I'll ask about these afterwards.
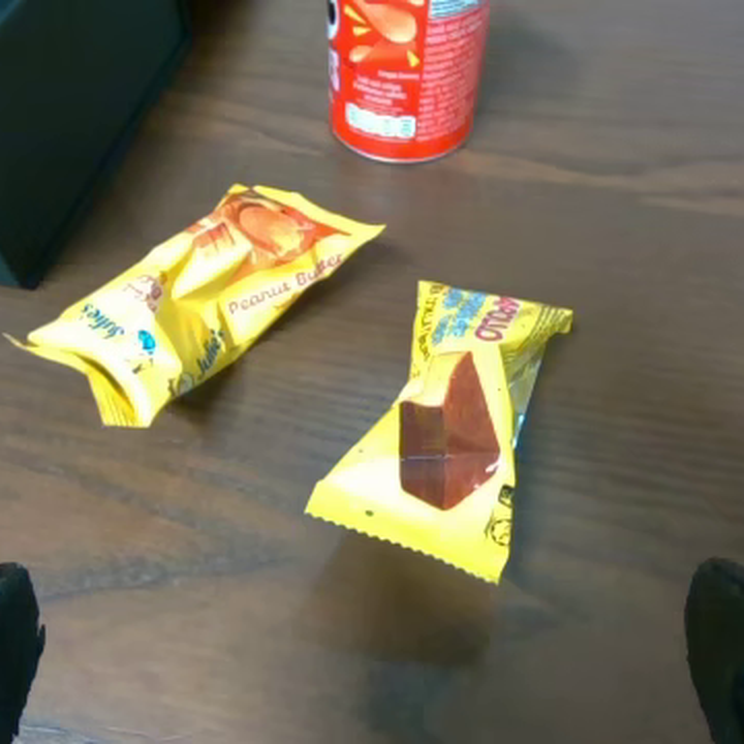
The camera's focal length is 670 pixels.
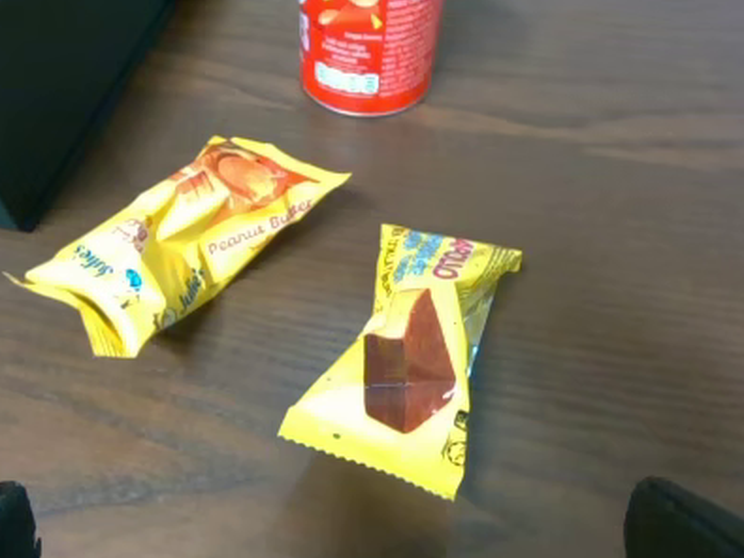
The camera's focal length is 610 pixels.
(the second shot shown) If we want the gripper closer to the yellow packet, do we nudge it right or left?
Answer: left
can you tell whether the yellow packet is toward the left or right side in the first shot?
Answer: left
